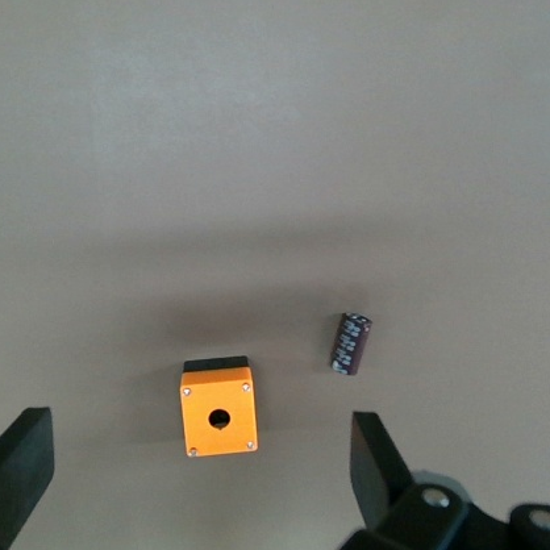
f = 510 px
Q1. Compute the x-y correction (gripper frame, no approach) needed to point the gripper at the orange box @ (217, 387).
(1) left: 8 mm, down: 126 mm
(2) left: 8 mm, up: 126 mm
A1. 1

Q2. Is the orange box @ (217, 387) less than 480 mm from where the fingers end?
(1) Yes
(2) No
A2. 1

